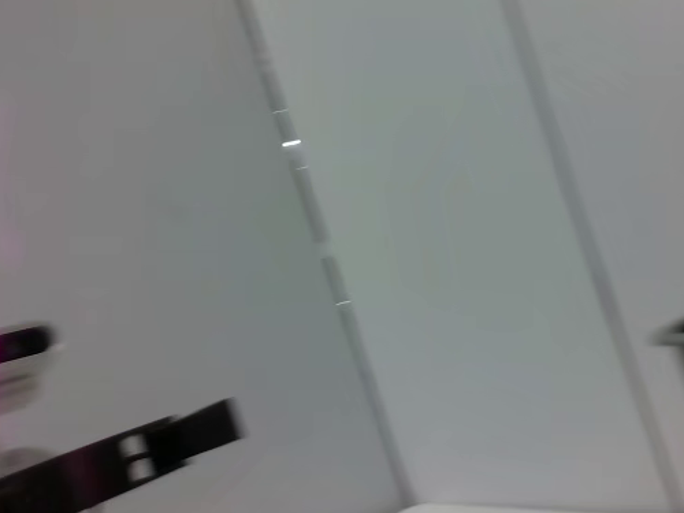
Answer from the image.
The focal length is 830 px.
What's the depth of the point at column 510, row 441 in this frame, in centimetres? roughly 78.9 centimetres
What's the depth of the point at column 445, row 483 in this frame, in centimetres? roughly 89.8 centimetres
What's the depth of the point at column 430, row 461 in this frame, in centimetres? roughly 90.8 centimetres
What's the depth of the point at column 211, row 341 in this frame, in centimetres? roughly 89.9 centimetres
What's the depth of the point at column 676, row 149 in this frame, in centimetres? roughly 56.1 centimetres
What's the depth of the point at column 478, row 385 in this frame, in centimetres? roughly 80.7 centimetres
